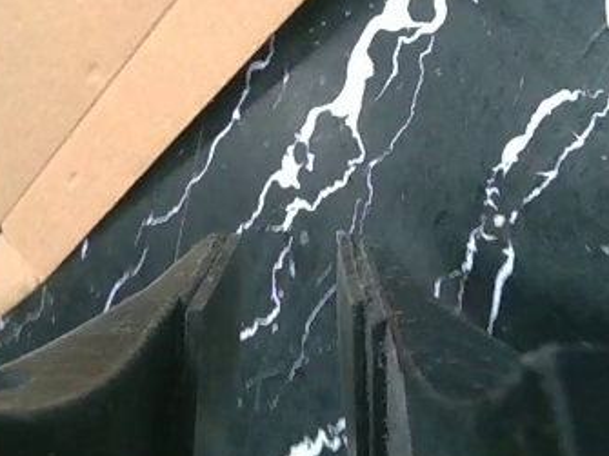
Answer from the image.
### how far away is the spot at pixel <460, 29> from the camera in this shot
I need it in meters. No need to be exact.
0.18 m

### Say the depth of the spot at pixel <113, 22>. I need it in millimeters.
228 mm

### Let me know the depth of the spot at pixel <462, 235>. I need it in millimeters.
185 mm

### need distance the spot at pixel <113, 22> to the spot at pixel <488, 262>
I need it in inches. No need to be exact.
6 in

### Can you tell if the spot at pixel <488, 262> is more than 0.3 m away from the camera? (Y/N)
N

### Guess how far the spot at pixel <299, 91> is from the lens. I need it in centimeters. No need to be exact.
22 cm

